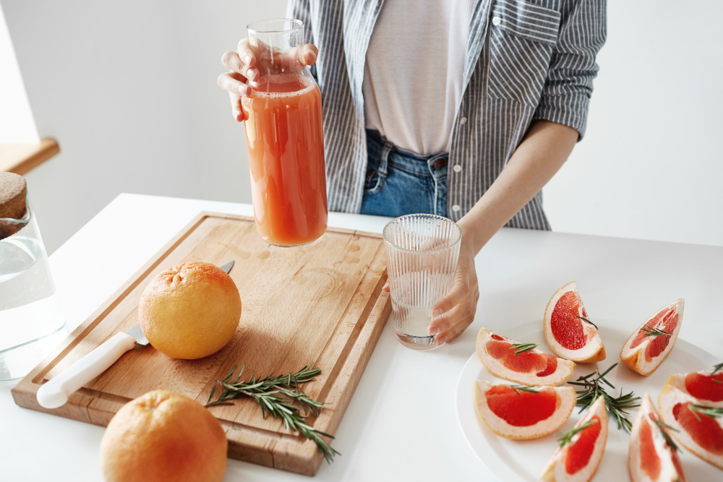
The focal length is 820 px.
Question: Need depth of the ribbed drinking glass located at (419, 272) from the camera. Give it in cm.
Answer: 86.3

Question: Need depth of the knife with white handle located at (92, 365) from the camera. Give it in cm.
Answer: 81.6

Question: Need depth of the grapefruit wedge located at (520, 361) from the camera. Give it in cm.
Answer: 81.9

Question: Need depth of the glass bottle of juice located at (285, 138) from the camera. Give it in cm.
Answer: 88.1

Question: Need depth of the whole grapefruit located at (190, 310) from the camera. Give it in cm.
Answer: 81.1

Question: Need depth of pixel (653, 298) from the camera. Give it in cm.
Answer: 95.4

